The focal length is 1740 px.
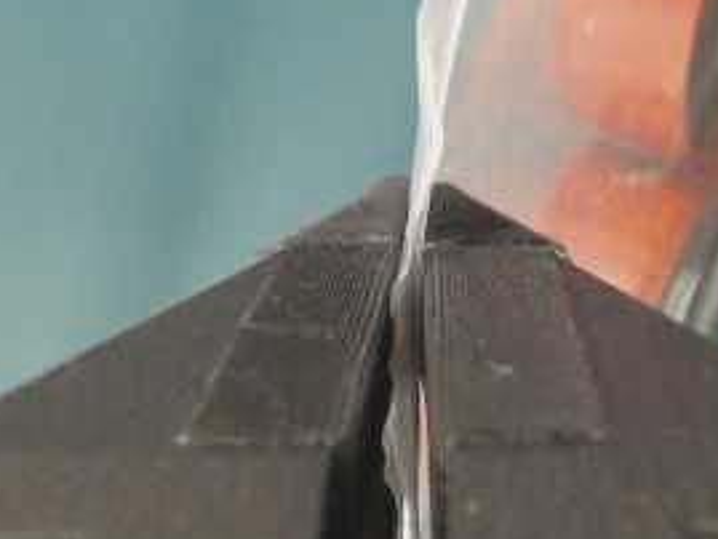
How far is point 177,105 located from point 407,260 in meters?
0.224

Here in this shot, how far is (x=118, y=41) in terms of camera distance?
1.148 ft

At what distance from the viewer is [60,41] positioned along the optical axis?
353 millimetres

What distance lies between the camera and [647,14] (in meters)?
0.211

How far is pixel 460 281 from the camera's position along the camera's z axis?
12.2 centimetres

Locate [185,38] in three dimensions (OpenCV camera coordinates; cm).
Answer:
(-3.5, -4.6, 34.6)

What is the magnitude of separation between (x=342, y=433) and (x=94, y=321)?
267mm

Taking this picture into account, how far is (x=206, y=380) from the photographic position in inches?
4.02

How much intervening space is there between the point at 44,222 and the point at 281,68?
6.1 centimetres

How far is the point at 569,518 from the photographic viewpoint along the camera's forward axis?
8.2 centimetres

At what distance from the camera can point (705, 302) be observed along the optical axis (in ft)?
1.058

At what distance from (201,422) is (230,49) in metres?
0.255

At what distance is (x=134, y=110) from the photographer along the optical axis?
352mm

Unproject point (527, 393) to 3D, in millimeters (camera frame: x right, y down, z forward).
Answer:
(10, 7, 99)

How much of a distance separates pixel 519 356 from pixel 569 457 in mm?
17

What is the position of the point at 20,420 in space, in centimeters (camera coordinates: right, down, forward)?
(-1.8, 0.8, 9.6)

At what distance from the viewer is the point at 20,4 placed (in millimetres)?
354
